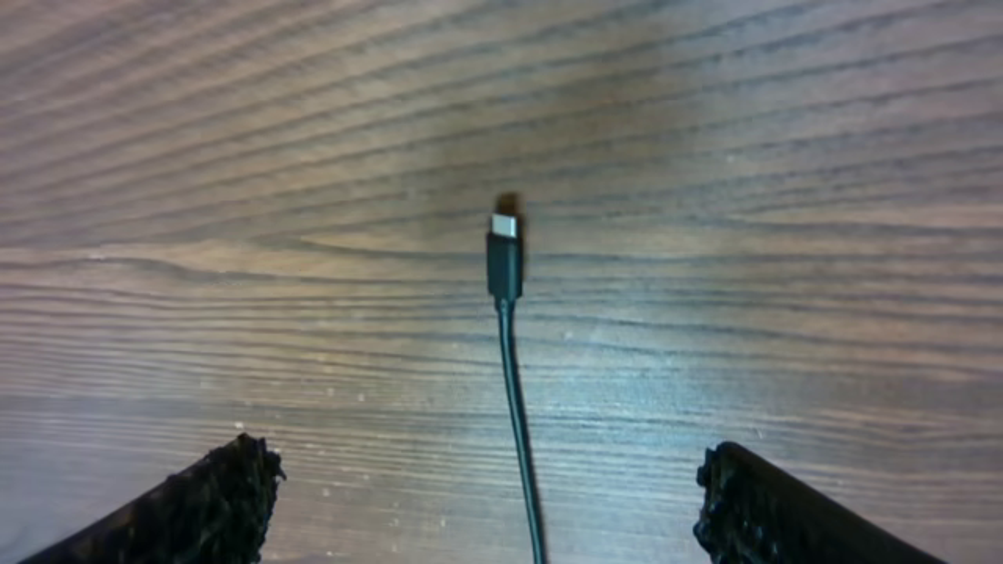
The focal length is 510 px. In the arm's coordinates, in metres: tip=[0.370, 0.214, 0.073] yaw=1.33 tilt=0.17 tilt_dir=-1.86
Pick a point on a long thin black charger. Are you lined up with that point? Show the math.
Long thin black charger: at (506, 234)
Going straight down, the gripper lands at: (540, 290)
Gap right in the picture ≈ -0.010 m
Gap up in the picture ≈ 0.020 m
Picture right, in the arm's axes = (cos(yaw), sin(yaw)) = (cos(1.33), sin(1.33)) = (0.238, 0.971)
Picture up, in the arm's axes = (-sin(yaw), cos(yaw)) = (-0.971, 0.238)
Move = gap right × picture right + gap up × picture up = -0.010 × (0.238, 0.971) + 0.020 × (-0.971, 0.238) = (-0.022, -0.005) m
Goal = tip + move = (0.370, 0.214) + (-0.022, -0.005) = (0.348, 0.209) m
Distance to move = √((-0.022)² + (-0.005)²) = 0.023 m
Lined up (within 0.02 m)? 0.023 ≥ 0.02, so no
